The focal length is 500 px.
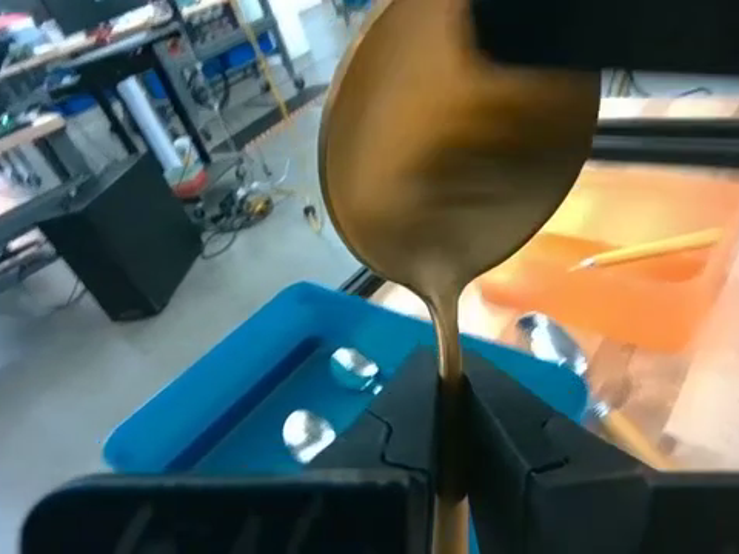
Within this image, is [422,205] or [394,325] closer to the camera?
[422,205]

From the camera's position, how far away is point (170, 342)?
83.06 inches

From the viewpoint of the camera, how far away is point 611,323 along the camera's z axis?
342 mm

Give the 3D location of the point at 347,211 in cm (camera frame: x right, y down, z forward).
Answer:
(-0.4, -1.1, 8.7)

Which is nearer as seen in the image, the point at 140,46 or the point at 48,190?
the point at 48,190

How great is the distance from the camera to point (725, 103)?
553 mm

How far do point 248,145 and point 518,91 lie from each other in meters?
3.91

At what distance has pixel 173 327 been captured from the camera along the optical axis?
2.20 m

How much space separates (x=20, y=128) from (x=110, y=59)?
2.551 ft

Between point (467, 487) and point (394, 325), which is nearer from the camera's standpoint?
point (467, 487)

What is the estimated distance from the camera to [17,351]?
8.002ft

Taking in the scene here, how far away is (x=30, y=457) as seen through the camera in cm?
179.7

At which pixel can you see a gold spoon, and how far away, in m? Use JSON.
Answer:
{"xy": [445, 170], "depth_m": 0.087}

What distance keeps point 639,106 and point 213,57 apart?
13.054 feet

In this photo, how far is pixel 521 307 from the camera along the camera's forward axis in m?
0.40

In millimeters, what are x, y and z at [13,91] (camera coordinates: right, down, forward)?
(-1997, -1042, 2911)

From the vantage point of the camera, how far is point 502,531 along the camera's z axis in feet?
0.22

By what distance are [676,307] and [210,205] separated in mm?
3100
